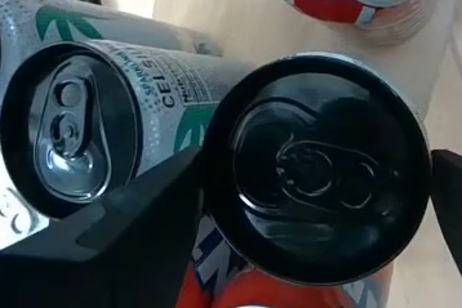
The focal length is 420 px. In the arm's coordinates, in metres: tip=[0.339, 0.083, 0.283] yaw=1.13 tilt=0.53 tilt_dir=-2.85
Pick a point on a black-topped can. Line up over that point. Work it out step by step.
Black-topped can: pixel (318, 157)
Going straight down, the gripper lands at: (318, 165)
Error right in the image ≈ 0.003 m
Error up in the image ≈ 0.004 m
Image right, in the arm's axes = (cos(yaw), sin(yaw)) = (cos(1.13), sin(1.13)) = (0.427, 0.904)
Image up, in the arm's axes = (-sin(yaw), cos(yaw)) = (-0.904, 0.427)
Move = error right × image right + error up × image up = 0.003 × (0.427, 0.904) + 0.004 × (-0.904, 0.427) = (-0.002, 0.004) m
Target = tip + move = (0.339, 0.083) + (-0.002, 0.004) = (0.337, 0.087) m
Length of the move = √((-0.002)² + 0.004²) = 0.004 m
Lined up already (within 0.02 m)? 0.004 < 0.02, so yes
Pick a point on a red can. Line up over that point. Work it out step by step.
Red can: pixel (351, 302)
Going straight down, the gripper lands at: (318, 165)
Error right in the image ≈ -0.001 m
Error up in the image ≈ -0.056 m
Image right, in the arm's axes = (cos(yaw), sin(yaw)) = (cos(1.13), sin(1.13)) = (0.427, 0.904)
Image up, in the arm's axes = (-sin(yaw), cos(yaw)) = (-0.904, 0.427)
Move = error right × image right + error up × image up = -0.001 × (0.427, 0.904) + (-0.056) × (-0.904, 0.427) = (0.050, -0.025) m
Target = tip + move = (0.339, 0.083) + (0.050, -0.025) = (0.389, 0.058) m
Length of the move = √(0.050² + (-0.025)²) = 0.056 m
Lined up already (within 0.02 m)? 0.056 ≥ 0.02, so no
